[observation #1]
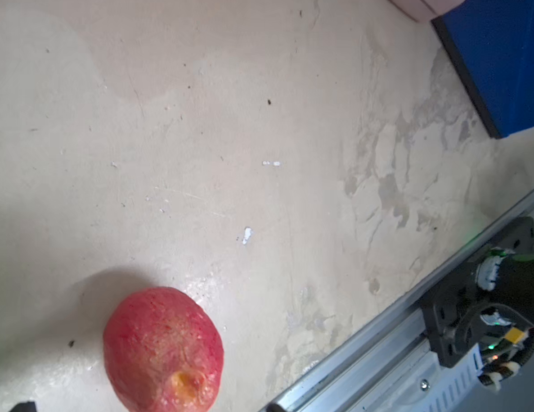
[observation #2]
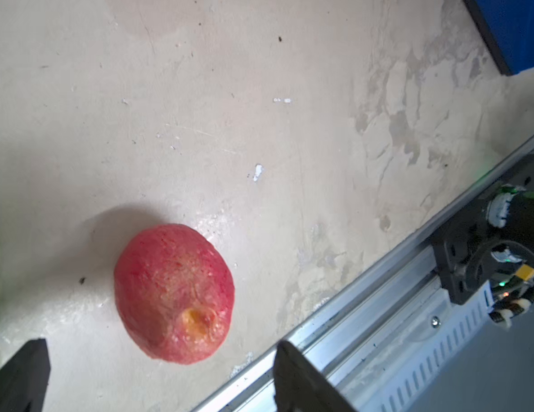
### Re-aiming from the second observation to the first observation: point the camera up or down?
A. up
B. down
A

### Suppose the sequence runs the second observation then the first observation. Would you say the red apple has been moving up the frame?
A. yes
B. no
B

